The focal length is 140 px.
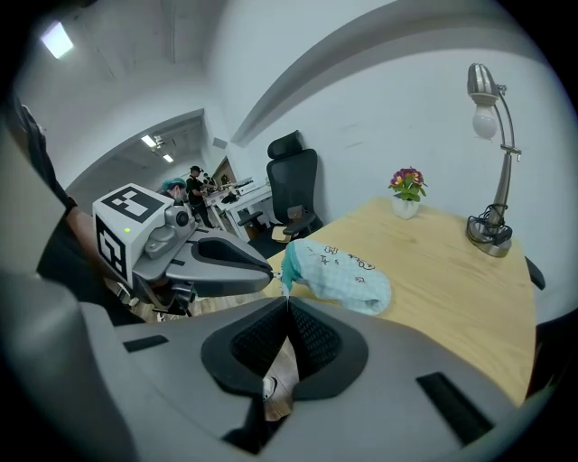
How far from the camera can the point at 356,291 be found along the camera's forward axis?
0.174 meters

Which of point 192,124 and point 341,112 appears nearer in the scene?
point 341,112

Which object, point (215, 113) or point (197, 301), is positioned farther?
point (215, 113)

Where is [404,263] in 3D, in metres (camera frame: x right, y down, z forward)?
(0.250, 0.074, 0.235)

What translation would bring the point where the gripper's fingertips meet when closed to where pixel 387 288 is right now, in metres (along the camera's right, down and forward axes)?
(0.155, 0.034, 0.059)

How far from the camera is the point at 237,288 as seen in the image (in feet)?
0.394

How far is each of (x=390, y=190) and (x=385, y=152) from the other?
200mm

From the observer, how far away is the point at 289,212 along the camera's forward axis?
3.607ft

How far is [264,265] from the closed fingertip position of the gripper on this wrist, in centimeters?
4.5

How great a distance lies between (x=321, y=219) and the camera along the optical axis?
123.0cm

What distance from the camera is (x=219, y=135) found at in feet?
5.400

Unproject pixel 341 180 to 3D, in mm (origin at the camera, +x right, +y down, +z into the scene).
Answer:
(362, -332, 846)

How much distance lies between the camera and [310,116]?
0.756m

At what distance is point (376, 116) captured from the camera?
46.9cm

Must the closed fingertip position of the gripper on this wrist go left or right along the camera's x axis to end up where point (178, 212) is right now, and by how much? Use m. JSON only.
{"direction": "left", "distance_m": 0.111}

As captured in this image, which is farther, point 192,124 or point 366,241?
point 192,124

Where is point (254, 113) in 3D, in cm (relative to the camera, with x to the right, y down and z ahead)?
(-31.7, -110.1, 103.5)

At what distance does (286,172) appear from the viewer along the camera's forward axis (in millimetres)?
1063

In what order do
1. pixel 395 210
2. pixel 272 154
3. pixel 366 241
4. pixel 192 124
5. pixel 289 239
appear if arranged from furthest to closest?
pixel 192 124 > pixel 272 154 > pixel 289 239 > pixel 395 210 > pixel 366 241

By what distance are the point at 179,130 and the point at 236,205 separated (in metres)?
4.109

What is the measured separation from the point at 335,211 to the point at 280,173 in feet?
1.842

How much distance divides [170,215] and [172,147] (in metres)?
6.254

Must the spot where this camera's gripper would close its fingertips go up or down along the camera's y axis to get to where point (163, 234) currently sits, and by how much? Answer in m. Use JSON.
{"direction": "up", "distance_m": 0.048}

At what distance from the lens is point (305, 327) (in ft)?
0.263

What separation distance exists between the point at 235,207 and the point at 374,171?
1.105m

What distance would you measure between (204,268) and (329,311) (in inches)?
4.38

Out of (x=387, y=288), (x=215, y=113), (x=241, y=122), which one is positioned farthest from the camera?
(x=215, y=113)
